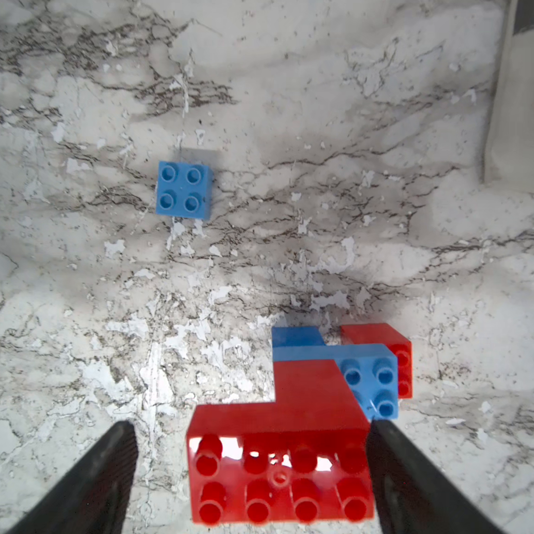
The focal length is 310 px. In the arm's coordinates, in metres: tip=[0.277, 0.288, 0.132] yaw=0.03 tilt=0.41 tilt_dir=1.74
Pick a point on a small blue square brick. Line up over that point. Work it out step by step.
Small blue square brick: pixel (184, 180)
Going straight down, the gripper lands at: (249, 410)
Error right in the picture ~ -0.046 m
Error up in the picture ~ 0.094 m
Picture right, in the arm's axes = (cos(yaw), sin(yaw)) = (cos(0.03), sin(0.03)) = (1.000, 0.030)
Picture up, in the arm's axes = (-sin(yaw), cos(yaw)) = (-0.030, 1.000)
Move = error right * picture right + error up * picture up = -0.046 * (1.000, 0.030) + 0.094 * (-0.030, 1.000) = (-0.049, 0.093) m
Goal = tip + move = (0.277, 0.288) + (-0.049, 0.093) = (0.228, 0.381) m
Length of the move = sqrt((-0.049)**2 + 0.093**2) = 0.105 m
Lined up before moving (within 0.02 m)? 0.105 >= 0.02, so no
